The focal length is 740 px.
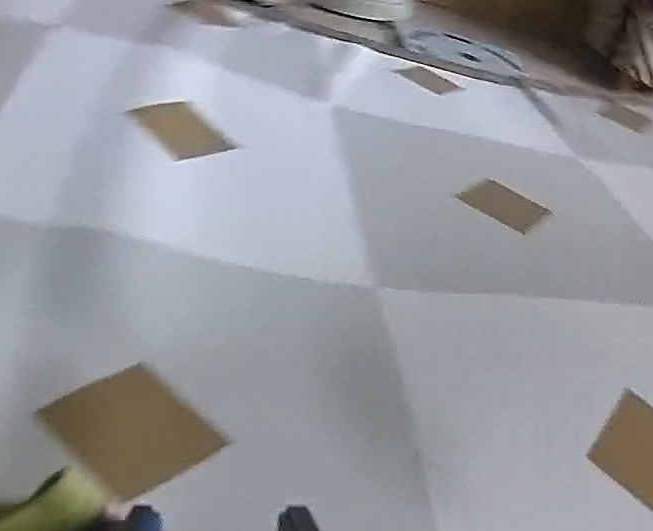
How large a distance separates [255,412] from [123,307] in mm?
62

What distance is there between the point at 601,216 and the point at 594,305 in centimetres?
9.9

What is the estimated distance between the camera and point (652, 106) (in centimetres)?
57.2

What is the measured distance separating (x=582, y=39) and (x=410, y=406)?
5.478 feet

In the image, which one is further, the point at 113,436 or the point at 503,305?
the point at 503,305

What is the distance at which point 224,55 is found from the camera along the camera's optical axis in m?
0.451

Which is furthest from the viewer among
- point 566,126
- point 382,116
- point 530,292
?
point 566,126

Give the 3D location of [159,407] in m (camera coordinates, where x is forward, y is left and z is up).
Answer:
(0.211, 0.048, -0.041)

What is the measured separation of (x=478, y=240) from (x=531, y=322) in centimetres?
6.4

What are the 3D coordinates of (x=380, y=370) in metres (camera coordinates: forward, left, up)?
(0.244, -0.018, -0.034)

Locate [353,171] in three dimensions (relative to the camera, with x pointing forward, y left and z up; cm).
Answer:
(37.3, -1.4, 4.7)

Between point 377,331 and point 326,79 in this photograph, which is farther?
point 326,79

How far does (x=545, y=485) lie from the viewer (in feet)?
0.681

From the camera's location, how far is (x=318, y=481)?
0.198 metres

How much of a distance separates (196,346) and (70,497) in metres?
0.098

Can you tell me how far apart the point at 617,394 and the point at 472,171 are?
0.184 meters

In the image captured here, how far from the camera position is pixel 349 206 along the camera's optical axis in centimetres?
34.0

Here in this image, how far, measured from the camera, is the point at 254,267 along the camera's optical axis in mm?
282

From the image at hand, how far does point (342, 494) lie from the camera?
0.637ft

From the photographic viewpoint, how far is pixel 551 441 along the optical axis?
0.224 m

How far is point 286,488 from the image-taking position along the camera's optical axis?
193 millimetres

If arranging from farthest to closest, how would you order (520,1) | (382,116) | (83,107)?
1. (520,1)
2. (382,116)
3. (83,107)

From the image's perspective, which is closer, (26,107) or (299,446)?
(299,446)
